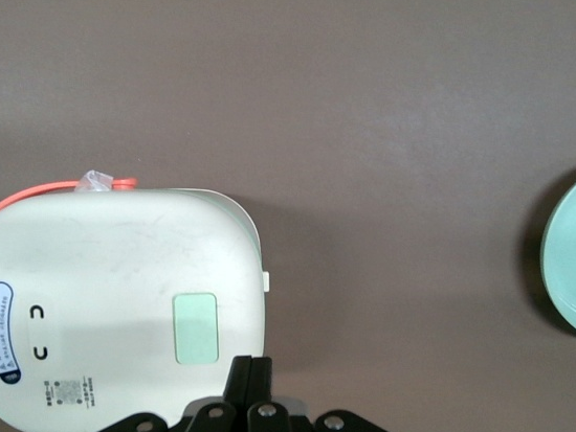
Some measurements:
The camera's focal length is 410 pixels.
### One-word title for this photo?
Tabletop

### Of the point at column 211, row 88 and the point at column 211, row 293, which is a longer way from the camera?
the point at column 211, row 88

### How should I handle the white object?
Grip it gently by its sides and keep the cord from snagging.

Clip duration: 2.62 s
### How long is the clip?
The clip lasts 2.62 s.

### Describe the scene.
A white, rounded case-like object with a pale green rectangle and an orange-red strap or cord lies at the lower left of a plain brownish-grey surface. Part of a round, mint-green object shows at the right edge. Black gripper parts are visible at the bottom.

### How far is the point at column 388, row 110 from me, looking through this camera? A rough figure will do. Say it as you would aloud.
forty-one centimetres

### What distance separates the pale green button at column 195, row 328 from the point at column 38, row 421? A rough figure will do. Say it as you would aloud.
twelve centimetres

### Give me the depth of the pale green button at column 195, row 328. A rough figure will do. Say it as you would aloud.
twenty-four centimetres

